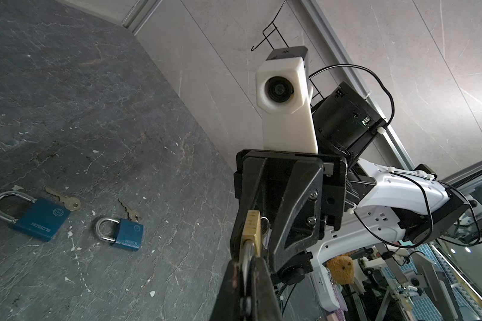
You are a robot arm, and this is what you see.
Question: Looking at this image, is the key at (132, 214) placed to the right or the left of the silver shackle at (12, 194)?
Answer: right

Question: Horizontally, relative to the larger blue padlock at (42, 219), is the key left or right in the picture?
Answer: right

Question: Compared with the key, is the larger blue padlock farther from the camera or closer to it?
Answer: closer

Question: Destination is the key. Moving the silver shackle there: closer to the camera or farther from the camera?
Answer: farther

